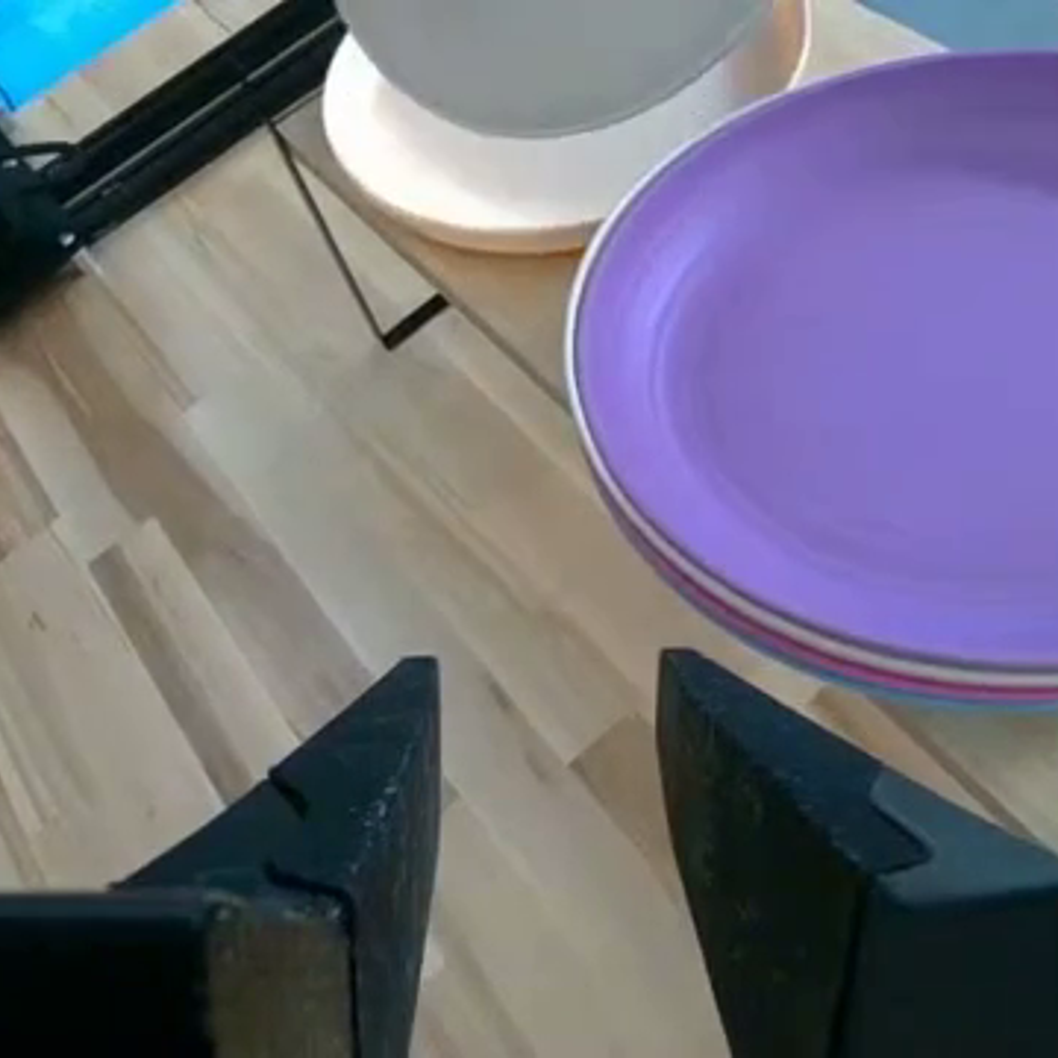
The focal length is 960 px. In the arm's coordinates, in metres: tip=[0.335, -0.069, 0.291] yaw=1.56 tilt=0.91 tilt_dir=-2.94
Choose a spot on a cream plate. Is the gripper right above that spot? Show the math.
Cream plate: pixel (515, 180)
Spot straight below the gripper: (697, 960)
Error right in the picture ≈ -0.028 m
Error up in the picture ≈ 0.264 m
Picture right, in the arm's axes = (cos(yaw), sin(yaw)) = (cos(1.56), sin(1.56)) = (0.011, 1.000)
Picture up, in the arm's axes = (-sin(yaw), cos(yaw)) = (-1.000, 0.011)
Move = error right · picture right + error up · picture up = -0.028 · (0.011, 1.000) + 0.264 · (-1.000, 0.011) = (-0.264, -0.025) m
Target = tip + move = (0.335, -0.069) + (-0.264, -0.025) = (0.071, -0.094) m
Length of the move = √((-0.264)² + (-0.025)²) = 0.265 m
Lined up (within 0.02 m)? 0.265 ≥ 0.02, so no
